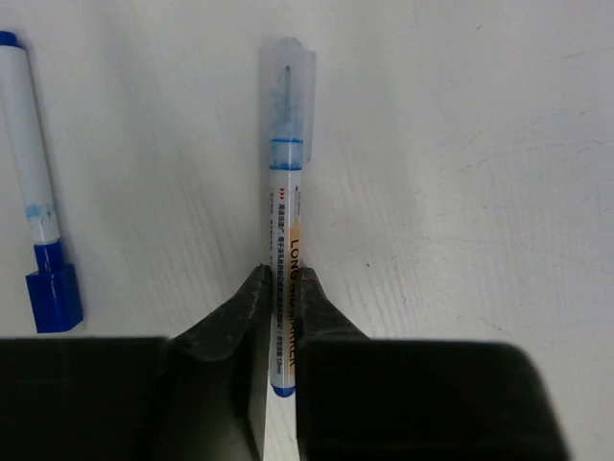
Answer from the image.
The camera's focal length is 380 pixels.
**What is the depth value of the spot at pixel column 33, row 130? Answer in a sentence.**
The camera sees the spot at pixel column 33, row 130 at a depth of 0.133 m.

**Is the spot at pixel column 239, row 248 nearer than 0.27 m to the camera or not? True or false?**
True.

**I'd like to know the distance between the spot at pixel column 329, row 215 and the spot at pixel column 247, row 441. Answer in a sentence.**
The distance separating the spot at pixel column 329, row 215 and the spot at pixel column 247, row 441 is roughly 0.086 m.

**Please report the distance between the lens and the spot at pixel column 329, row 215. Answer in a sentence.**
The spot at pixel column 329, row 215 appears at a camera distance of 0.146 m.

**what is distance between the spot at pixel column 213, row 269 and the spot at pixel column 306, row 38
Answer in a sentence.**
The vector from the spot at pixel column 213, row 269 to the spot at pixel column 306, row 38 has a length of 0.092 m.

**What's nearer the camera in this picture, the spot at pixel column 213, row 269 or the spot at pixel column 247, row 441? Answer in a sentence.**
Between the spot at pixel column 247, row 441 and the spot at pixel column 213, row 269, the nearer to the camera turns out to be the spot at pixel column 247, row 441.

**Who's farther from the camera here, the spot at pixel column 306, row 38 or the spot at pixel column 420, row 321? Answer in a sentence.**
Comparing how far the spot at pixel column 306, row 38 and the spot at pixel column 420, row 321 are from the camera, the farther is the spot at pixel column 420, row 321.

